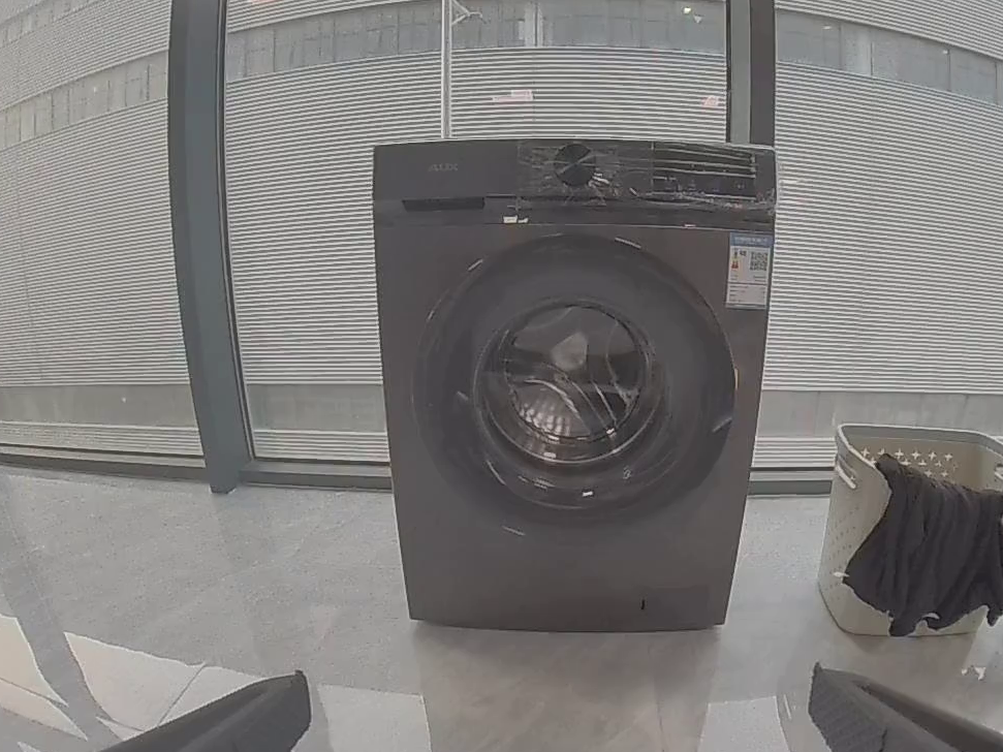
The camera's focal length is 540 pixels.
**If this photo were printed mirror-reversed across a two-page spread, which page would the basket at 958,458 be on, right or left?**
left

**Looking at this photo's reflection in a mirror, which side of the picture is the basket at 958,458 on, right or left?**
left

